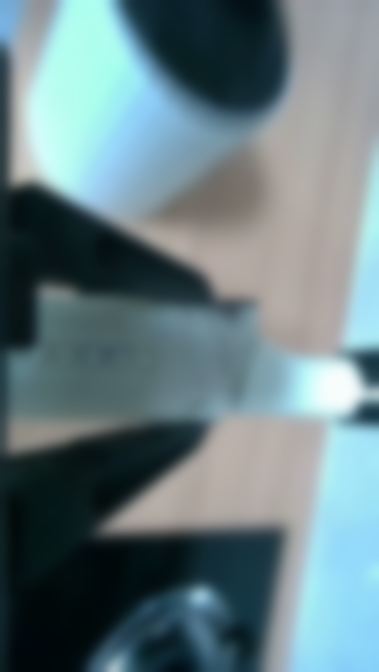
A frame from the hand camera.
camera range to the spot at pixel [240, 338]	12.7 centimeters
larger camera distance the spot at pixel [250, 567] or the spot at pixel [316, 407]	the spot at pixel [250, 567]
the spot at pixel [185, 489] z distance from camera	47.6 centimeters
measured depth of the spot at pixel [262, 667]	51.7 centimeters
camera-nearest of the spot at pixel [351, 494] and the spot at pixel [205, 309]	the spot at pixel [205, 309]
